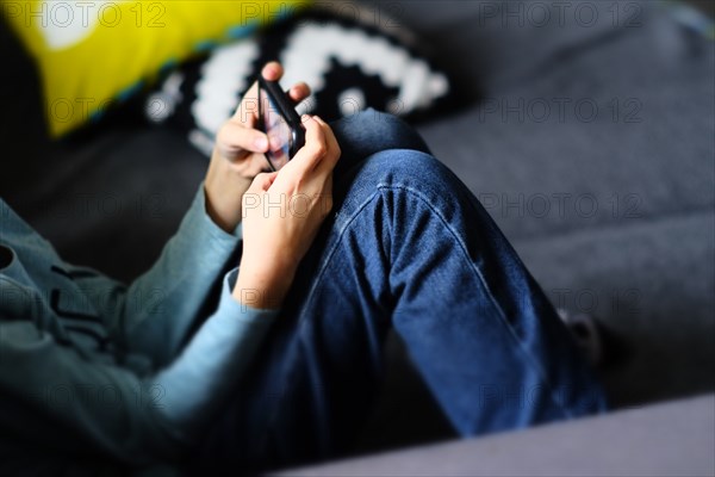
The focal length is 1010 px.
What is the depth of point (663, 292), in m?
1.32
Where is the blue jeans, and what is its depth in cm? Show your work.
Position in the image: (414, 293)
Opposite edges: (199, 458), (510, 247)
Size in the image = sqrt((510 - 199)**2 + (458 - 247)**2) = 376 px
Real size ~ 39.2 cm
Distance = focal length * real size / size in the image = 1010 * 39.2 / 376 = 105.3 cm
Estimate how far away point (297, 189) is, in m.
0.95
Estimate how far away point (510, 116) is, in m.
1.48
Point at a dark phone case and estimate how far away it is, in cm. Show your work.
Position in the image: (284, 112)
Opposite edges: (260, 75), (297, 152)
Size in the image = sqrt((297 - 260)**2 + (152 - 75)**2) = 85 px
Real size ~ 8.1 cm
Distance = focal length * real size / size in the image = 1010 * 8.1 / 85 = 96.2 cm
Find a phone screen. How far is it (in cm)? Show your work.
Position in the image: (275, 131)
Opposite edges: (262, 88), (283, 166)
Size in the image = sqrt((283 - 262)**2 + (166 - 88)**2) = 81 px
Real size ~ 7.8 cm
Distance = focal length * real size / size in the image = 1010 * 7.8 / 81 = 97.3 cm
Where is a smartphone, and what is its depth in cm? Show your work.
Position in the image: (279, 124)
Opposite edges: (262, 76), (287, 162)
Size in the image = sqrt((287 - 262)**2 + (162 - 76)**2) = 90 px
Real size ~ 8.7 cm
Distance = focal length * real size / size in the image = 1010 * 8.7 / 90 = 97.6 cm
